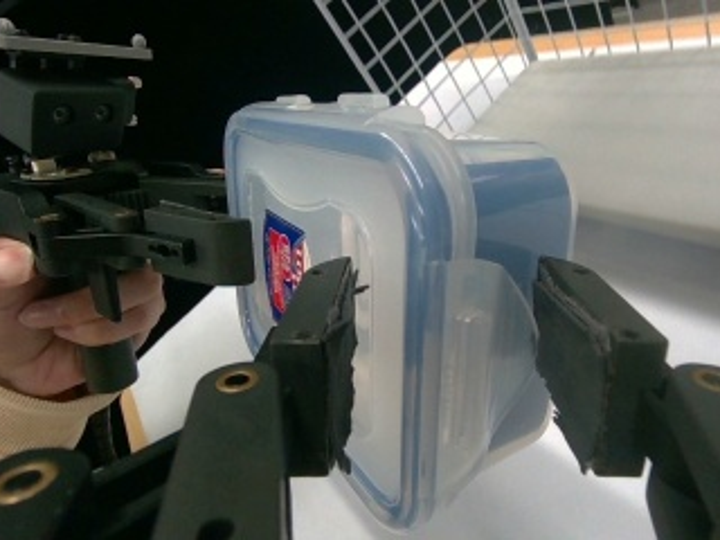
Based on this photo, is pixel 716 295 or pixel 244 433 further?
pixel 716 295

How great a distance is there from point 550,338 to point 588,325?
14mm

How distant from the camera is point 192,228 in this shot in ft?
0.556

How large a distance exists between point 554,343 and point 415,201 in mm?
37

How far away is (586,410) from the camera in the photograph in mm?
75

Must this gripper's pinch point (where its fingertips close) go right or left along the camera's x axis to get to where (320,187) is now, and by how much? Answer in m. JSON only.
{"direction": "left", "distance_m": 0.028}

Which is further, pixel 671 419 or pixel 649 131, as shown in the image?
pixel 649 131

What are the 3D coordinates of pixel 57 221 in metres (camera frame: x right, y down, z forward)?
(-0.109, -0.018, 0.187)

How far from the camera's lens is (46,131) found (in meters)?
0.215

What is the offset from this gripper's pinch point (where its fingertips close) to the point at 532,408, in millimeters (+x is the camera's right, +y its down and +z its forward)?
(23, 28, 6)

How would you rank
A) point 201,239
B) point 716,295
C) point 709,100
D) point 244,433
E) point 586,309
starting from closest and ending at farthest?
point 244,433, point 586,309, point 201,239, point 716,295, point 709,100

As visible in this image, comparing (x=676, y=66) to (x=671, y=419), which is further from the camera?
(x=676, y=66)

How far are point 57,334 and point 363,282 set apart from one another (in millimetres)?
221

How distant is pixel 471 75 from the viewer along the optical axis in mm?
506

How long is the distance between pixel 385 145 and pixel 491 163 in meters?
0.023

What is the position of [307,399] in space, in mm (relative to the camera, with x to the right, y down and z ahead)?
(-7, 18, 70)

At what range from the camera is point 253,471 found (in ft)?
0.166

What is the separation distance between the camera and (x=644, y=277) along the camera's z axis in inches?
9.64

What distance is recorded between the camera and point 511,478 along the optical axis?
22.1 cm

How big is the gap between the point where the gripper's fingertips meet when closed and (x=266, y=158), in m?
0.088

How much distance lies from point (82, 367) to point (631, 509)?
0.918 feet

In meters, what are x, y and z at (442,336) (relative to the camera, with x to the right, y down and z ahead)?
(0.015, 0.012, 0.086)

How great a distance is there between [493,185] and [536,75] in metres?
0.382

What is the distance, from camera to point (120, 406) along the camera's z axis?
487mm

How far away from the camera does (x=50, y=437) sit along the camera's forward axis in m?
0.312

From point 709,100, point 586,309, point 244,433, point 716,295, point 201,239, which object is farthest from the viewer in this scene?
point 709,100

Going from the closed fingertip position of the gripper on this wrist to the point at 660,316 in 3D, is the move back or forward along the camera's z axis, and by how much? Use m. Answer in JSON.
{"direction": "forward", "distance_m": 0.115}
